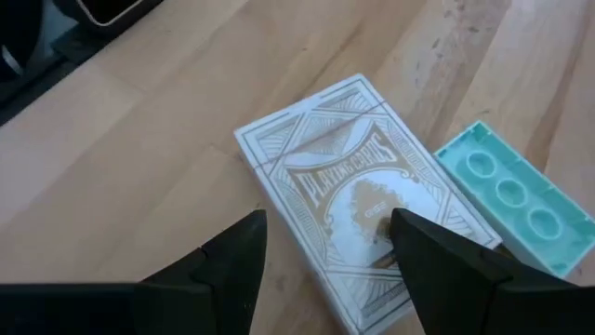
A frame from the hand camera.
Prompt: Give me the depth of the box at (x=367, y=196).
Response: 11.0 cm.

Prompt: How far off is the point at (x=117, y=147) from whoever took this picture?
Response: 13.7 cm.

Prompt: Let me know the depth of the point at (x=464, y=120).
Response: 14.8 cm.

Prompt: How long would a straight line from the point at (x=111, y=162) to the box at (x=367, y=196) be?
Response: 11.2 cm.

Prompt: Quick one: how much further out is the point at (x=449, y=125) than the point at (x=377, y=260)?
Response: 4.6 cm.

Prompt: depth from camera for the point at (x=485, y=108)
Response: 15.2 cm.

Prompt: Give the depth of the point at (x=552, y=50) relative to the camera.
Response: 17.0 cm.

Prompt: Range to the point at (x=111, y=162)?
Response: 13.3 cm.

